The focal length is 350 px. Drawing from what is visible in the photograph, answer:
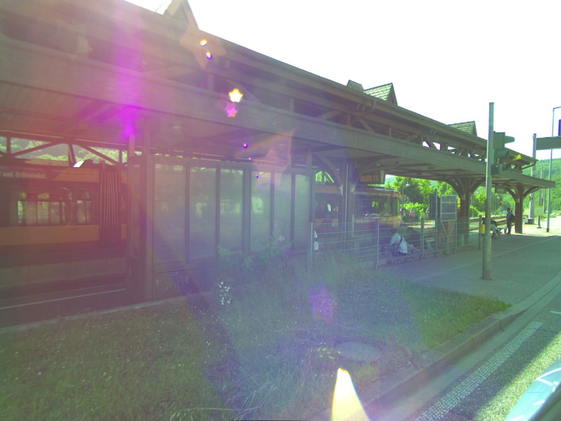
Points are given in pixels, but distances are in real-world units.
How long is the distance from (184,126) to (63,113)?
6.15 feet

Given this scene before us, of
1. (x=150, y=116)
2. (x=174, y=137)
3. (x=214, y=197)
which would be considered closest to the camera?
(x=150, y=116)

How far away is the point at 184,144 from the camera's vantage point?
8.10 meters

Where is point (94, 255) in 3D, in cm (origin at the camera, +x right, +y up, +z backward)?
(-595, -140, -1092)

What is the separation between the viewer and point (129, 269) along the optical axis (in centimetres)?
1130

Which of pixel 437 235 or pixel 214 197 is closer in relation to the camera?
pixel 214 197

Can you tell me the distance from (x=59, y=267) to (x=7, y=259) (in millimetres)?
1578

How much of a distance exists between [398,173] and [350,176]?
18.8ft

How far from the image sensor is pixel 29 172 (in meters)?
11.5

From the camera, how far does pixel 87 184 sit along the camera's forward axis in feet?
41.5

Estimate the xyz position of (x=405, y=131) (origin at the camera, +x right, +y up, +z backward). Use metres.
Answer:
(4.87, 2.98, -13.68)

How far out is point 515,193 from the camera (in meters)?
24.9

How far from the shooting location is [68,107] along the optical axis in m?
4.94

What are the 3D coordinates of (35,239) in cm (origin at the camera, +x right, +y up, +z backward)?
(-838, -96, -1161)

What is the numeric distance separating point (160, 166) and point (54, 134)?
122 inches

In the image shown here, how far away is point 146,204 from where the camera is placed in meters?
5.17

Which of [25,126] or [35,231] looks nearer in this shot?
[25,126]

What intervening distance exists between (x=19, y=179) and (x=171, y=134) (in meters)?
7.64

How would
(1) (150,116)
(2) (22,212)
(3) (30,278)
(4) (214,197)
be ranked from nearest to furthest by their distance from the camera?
(1) (150,116) < (4) (214,197) < (3) (30,278) < (2) (22,212)

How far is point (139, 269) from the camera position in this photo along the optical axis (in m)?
11.5

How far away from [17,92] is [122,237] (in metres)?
9.98

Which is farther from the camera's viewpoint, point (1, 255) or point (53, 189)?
point (53, 189)

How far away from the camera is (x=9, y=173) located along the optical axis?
11.1 m
